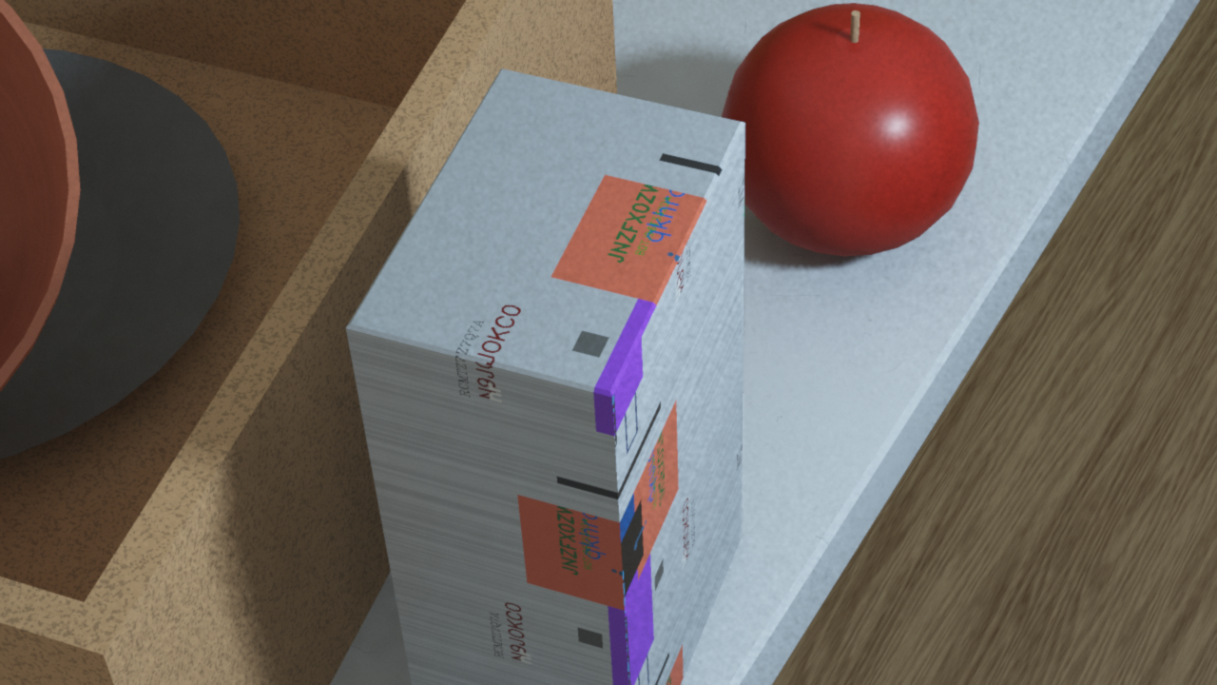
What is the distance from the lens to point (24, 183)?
64.0 centimetres

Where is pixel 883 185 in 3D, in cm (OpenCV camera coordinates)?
(8.1, -4.6, 66.9)

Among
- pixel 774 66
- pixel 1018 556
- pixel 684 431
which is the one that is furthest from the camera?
pixel 1018 556

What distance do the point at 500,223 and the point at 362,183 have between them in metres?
0.078

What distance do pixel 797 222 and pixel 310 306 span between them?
0.189 metres

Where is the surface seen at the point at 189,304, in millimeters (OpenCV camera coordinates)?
(-126, -11, 688)

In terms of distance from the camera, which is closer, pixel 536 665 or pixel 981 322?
pixel 536 665

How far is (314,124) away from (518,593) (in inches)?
10.63

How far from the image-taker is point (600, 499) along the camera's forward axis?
0.501 m

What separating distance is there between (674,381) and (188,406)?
213 millimetres

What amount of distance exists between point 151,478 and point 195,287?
0.063 meters

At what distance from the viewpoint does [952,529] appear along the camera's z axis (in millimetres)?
1814

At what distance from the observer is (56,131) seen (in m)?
0.615

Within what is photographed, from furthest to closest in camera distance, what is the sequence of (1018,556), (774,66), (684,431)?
(1018,556), (774,66), (684,431)

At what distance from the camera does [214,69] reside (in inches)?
30.83

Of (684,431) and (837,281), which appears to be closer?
(684,431)

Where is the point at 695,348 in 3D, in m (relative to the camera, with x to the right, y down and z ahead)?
(0.020, 0.001, 0.534)

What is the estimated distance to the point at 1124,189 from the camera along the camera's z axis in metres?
2.060

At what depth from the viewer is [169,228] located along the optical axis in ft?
2.351

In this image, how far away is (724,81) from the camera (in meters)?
0.774

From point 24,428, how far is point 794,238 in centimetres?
23.4

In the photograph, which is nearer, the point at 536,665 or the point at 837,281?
the point at 536,665

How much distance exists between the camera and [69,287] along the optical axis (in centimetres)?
71.1
